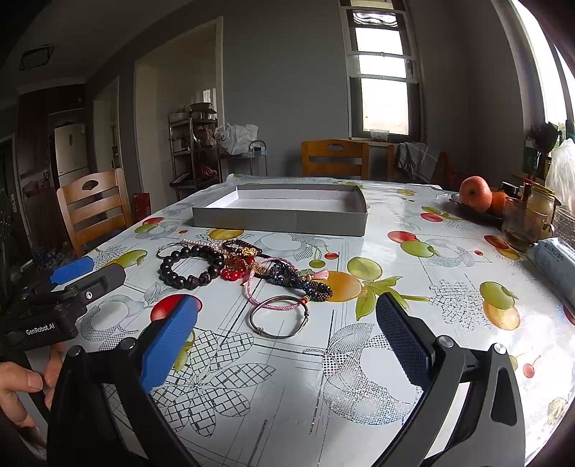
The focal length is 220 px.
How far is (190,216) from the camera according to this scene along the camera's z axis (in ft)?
1.464

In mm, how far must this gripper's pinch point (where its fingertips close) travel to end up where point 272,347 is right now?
51

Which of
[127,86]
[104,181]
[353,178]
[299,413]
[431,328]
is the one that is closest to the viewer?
[299,413]

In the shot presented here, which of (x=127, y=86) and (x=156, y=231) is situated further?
(x=127, y=86)

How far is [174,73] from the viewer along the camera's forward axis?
1.990 meters

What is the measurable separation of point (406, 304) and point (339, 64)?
1549 millimetres

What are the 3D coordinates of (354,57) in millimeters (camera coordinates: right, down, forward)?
(498, -1263, 1127)

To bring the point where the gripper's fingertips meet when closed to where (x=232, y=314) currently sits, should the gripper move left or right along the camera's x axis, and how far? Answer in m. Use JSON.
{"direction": "left", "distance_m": 0.047}

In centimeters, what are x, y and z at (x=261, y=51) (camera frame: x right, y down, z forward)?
(-16.8, -134.0, 118.9)

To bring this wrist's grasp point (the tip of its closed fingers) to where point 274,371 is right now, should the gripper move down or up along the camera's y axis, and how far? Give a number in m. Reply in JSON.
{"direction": "down", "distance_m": 0.055}

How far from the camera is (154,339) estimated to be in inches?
2.72

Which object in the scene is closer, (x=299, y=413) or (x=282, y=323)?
(x=299, y=413)

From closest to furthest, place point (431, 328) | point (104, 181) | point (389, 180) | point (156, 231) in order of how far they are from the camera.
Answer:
point (431, 328) < point (156, 231) < point (104, 181) < point (389, 180)

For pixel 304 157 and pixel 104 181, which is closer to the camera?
pixel 104 181

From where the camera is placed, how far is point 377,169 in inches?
50.58

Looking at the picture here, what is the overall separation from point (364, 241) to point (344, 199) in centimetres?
20.0

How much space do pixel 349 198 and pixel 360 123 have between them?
116.2 centimetres

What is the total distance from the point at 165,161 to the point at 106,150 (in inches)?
49.33

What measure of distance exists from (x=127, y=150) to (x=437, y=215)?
9.079ft

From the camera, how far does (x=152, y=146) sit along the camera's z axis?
79.92 inches

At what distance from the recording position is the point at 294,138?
1411 millimetres

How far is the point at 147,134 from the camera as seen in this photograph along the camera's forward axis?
190.9 cm

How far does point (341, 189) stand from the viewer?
475mm

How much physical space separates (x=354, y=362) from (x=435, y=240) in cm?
26.3

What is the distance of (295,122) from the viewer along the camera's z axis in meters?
1.366

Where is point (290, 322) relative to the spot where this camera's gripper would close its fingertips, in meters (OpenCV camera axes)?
(0.004, 0.035, 0.043)

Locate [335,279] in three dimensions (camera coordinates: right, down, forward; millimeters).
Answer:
(53, 46, 224)
